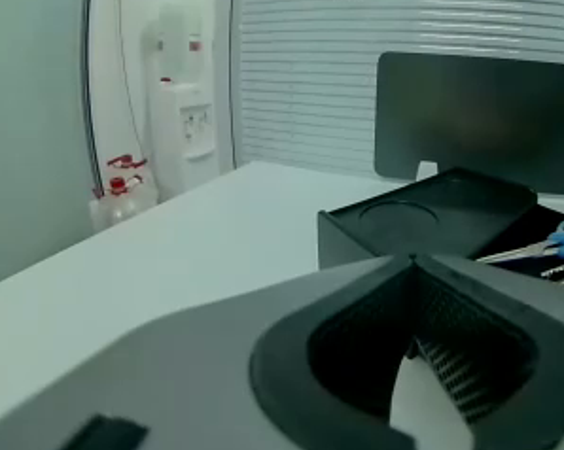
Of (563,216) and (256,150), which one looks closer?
(563,216)

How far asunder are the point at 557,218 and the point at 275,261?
1.150 feet

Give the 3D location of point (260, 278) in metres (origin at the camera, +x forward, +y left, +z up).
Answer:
(0.351, 0.025, -0.060)

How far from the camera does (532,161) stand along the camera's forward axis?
1.144ft

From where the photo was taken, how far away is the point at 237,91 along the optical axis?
2.159 feet

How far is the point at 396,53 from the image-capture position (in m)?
0.390

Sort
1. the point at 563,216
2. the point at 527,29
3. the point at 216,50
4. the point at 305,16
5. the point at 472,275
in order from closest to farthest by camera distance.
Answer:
the point at 472,275 → the point at 563,216 → the point at 527,29 → the point at 305,16 → the point at 216,50

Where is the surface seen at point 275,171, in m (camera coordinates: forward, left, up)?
(0.643, 0.017, 0.114)

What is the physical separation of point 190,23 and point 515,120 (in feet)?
5.967

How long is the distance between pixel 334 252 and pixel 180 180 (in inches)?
66.23

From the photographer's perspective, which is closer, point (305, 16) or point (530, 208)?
point (530, 208)

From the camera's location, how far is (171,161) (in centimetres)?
180.1

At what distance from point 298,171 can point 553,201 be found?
0.518 metres

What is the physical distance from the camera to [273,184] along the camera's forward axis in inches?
22.87

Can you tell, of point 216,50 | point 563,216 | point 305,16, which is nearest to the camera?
point 563,216

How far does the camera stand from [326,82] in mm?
524

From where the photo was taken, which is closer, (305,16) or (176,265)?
(176,265)

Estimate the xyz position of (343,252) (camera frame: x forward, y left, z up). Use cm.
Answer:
(27.5, -5.5, -2.7)

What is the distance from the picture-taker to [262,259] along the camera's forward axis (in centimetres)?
38.2

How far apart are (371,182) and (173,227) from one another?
1.156 ft

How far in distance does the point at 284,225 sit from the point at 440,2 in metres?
0.460

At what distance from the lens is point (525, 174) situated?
1.206 ft

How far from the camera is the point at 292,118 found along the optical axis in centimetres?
60.5
